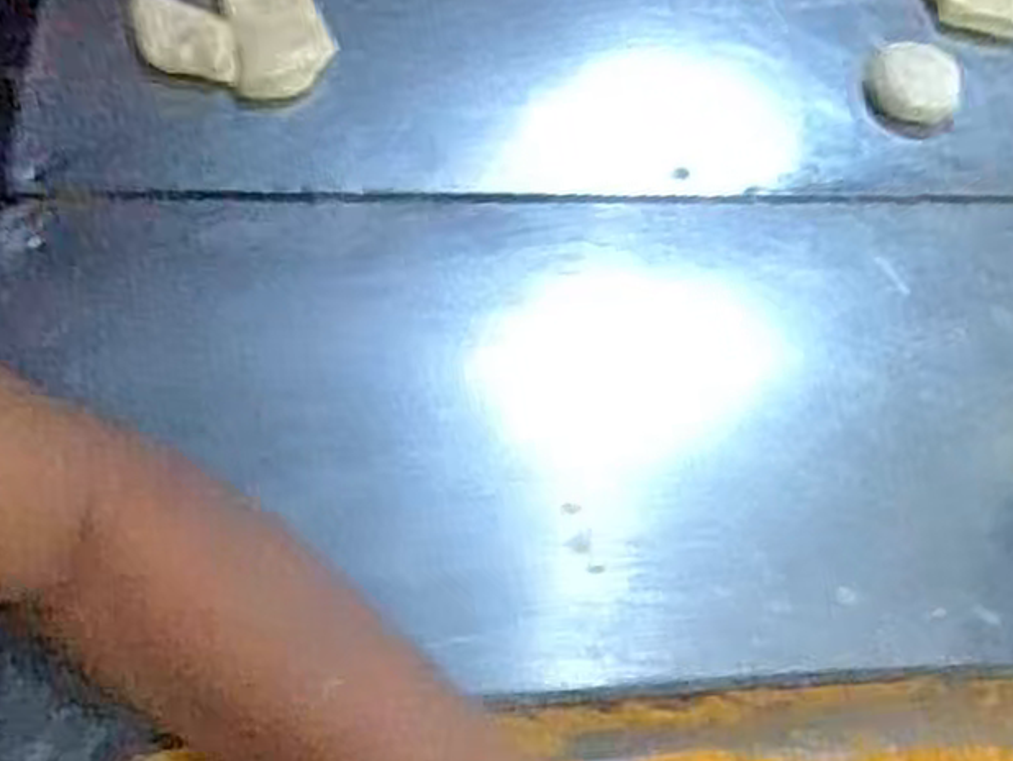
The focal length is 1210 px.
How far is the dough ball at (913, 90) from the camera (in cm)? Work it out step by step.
Endpoints: (863, 84), (963, 84)
Physical span ≈ 6.6 cm
Apparent span = 963 − 863 = 100 px
Depth = focal length × physical span ÷ apparent span = 1210 × 6.6 ÷ 100 = 79.9 cm
